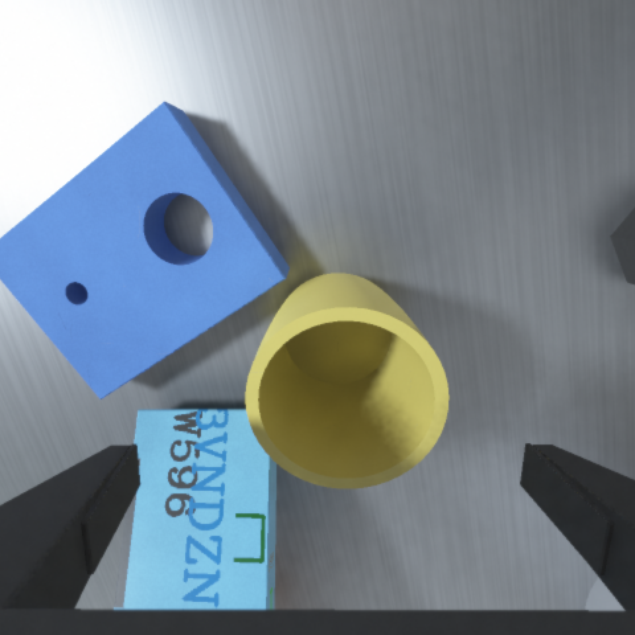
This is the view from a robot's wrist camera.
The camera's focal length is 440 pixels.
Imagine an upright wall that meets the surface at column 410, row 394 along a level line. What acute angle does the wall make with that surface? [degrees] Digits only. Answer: 2
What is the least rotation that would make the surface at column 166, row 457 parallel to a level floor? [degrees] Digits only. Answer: 37
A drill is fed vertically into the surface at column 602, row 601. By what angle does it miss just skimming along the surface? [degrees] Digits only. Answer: 12
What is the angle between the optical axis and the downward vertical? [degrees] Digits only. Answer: 17
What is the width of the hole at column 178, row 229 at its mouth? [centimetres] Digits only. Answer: 2.4
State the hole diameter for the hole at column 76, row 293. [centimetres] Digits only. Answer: 0.8
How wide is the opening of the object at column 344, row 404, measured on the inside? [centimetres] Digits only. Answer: 4.6
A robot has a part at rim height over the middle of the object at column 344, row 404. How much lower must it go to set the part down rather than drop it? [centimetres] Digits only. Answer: 5.5
